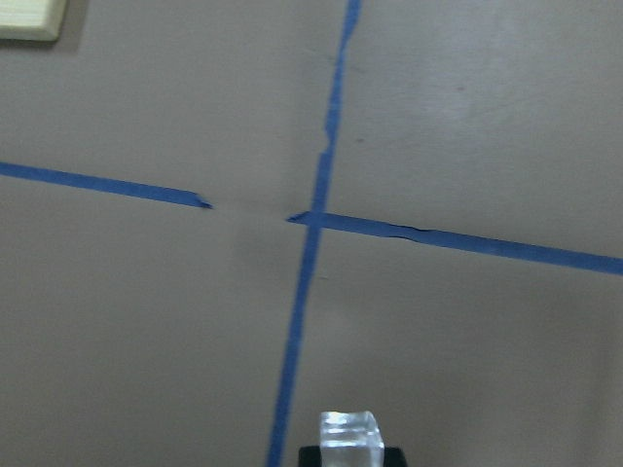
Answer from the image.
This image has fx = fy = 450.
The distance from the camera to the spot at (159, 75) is 33.3cm.
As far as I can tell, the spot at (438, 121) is 29.7cm from the camera.
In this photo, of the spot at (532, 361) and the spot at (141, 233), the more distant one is the spot at (141, 233).
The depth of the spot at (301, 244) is 29.8cm.
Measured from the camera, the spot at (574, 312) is 26.8cm away.
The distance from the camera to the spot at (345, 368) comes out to 28.2cm.
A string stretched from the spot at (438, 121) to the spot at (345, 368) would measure 17.1cm.
